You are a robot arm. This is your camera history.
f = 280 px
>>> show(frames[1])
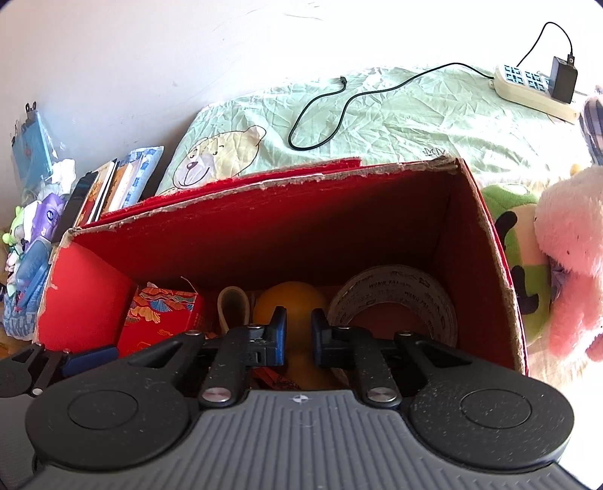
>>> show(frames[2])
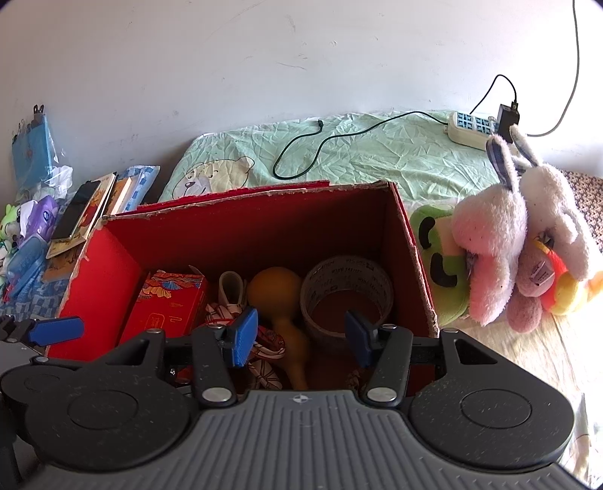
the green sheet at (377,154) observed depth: 46.5 centimeters
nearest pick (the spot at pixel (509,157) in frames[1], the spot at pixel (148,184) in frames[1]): the spot at pixel (509,157) in frames[1]
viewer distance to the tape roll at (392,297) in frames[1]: 20.6 centimeters
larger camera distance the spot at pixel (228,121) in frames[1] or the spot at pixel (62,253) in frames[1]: the spot at pixel (228,121) in frames[1]
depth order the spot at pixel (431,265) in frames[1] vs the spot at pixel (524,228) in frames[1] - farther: the spot at pixel (431,265) in frames[1]
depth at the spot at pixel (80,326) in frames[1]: 17.9 centimeters
